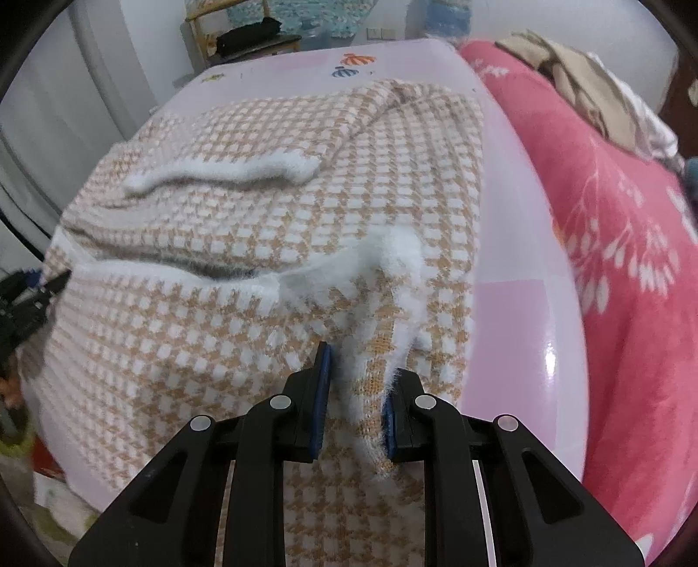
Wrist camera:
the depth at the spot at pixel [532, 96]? Roughly 20.7 centimeters.
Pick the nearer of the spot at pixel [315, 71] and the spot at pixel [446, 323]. The spot at pixel [446, 323] is closer to the camera.
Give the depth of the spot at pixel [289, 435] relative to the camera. Close to 6.6 centimeters.
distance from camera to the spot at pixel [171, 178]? I'd estimate 16.6 centimeters.
